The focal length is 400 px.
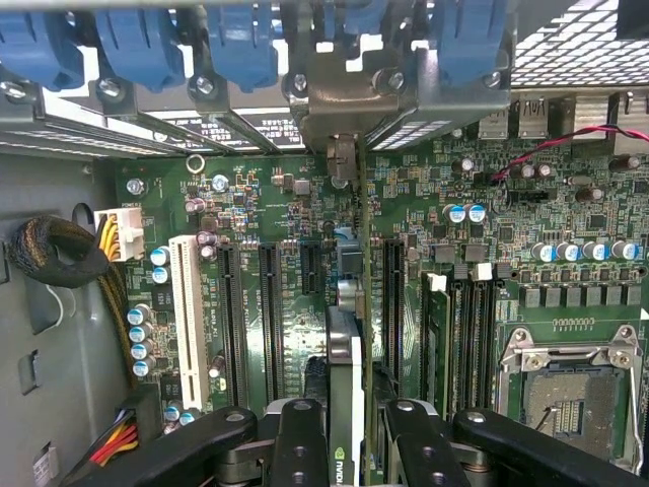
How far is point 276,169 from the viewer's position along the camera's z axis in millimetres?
195

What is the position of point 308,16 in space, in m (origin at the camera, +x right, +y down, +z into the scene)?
(-0.003, -0.045, 0.076)

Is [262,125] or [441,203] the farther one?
[441,203]

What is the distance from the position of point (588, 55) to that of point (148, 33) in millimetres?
119

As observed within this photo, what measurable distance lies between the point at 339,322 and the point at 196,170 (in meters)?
0.104

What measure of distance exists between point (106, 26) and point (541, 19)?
0.296 ft

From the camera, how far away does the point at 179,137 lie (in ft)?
0.427

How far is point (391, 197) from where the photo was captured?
197mm

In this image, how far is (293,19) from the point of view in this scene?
7.7 cm

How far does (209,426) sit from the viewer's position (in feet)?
0.305

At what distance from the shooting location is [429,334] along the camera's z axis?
0.670 ft

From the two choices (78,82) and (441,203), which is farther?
(441,203)

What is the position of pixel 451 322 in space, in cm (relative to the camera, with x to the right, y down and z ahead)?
(6.5, 3.8, 20.4)

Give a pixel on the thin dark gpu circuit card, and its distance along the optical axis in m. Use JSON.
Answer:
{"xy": [345, 354], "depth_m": 0.134}

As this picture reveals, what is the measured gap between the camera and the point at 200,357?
19.9 centimetres

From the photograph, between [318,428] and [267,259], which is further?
[267,259]

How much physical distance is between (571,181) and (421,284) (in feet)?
0.292

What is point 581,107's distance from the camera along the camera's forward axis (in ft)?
0.537
